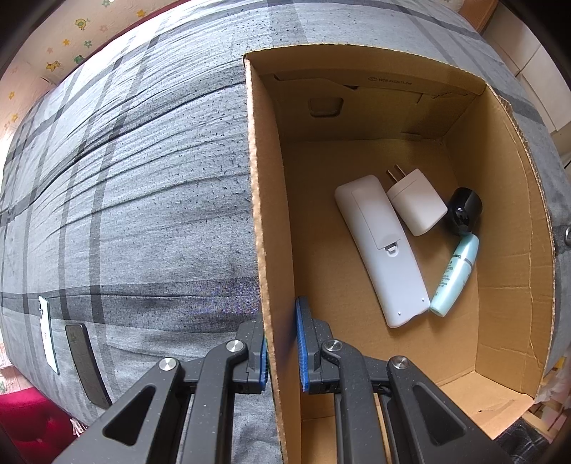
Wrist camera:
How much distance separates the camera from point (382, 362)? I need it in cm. about 7.1 centimeters
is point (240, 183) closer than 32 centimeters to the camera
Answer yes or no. yes
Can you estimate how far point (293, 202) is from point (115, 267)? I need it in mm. about 232 millimeters
